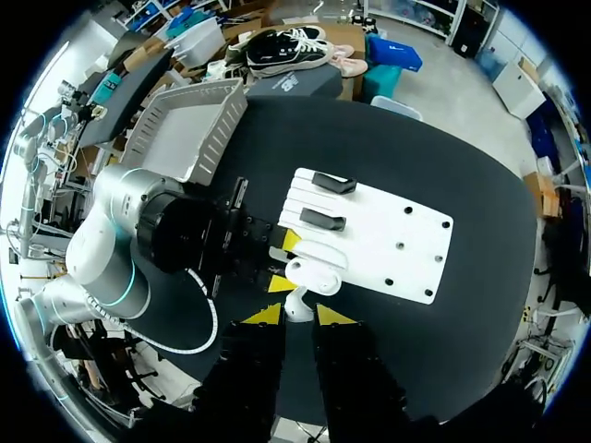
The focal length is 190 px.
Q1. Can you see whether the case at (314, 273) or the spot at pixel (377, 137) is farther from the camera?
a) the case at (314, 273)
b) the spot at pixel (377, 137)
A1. b

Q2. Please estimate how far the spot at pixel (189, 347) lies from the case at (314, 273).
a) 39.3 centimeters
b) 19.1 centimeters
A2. a

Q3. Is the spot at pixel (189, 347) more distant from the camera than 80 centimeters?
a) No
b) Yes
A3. a

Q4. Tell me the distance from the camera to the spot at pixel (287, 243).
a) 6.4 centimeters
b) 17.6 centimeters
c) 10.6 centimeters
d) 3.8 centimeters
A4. b

